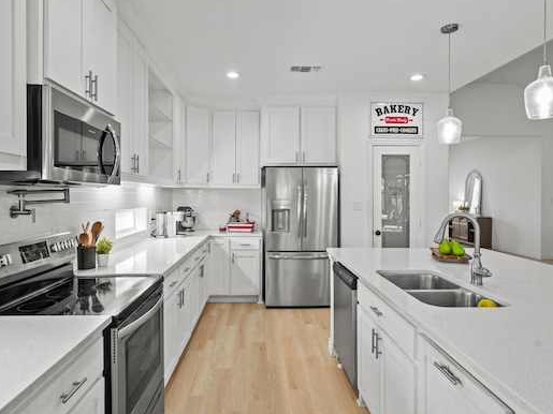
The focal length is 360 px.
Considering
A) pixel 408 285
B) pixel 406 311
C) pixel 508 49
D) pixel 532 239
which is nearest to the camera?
pixel 406 311

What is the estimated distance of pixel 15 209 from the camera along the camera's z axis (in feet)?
5.64

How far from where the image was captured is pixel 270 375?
2789 mm

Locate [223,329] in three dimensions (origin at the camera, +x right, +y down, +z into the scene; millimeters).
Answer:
(-557, 1297, 3774)

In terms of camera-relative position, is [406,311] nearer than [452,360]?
No

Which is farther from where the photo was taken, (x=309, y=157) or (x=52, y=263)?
(x=309, y=157)

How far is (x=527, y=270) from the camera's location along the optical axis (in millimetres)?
2223

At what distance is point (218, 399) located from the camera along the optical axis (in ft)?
8.05

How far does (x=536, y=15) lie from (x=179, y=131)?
3586 mm

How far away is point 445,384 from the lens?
1.26 m

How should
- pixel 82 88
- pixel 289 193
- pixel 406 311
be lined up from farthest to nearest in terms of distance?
pixel 289 193 → pixel 82 88 → pixel 406 311

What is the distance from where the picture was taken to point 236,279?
4.71 metres

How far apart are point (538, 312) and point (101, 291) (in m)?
1.93

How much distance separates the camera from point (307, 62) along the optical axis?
355cm

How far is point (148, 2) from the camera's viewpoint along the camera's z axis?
7.94 feet

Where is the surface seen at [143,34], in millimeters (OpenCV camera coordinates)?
(-1059, -1370, 2823)

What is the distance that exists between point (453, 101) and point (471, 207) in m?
4.60

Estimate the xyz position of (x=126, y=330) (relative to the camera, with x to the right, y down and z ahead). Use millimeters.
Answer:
(-640, 528, 1512)

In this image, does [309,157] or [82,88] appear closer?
[82,88]

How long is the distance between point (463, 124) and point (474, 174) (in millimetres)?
4160

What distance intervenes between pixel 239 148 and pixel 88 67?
3228 mm

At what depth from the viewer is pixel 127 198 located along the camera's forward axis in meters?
3.36

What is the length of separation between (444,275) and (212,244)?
3.16 m
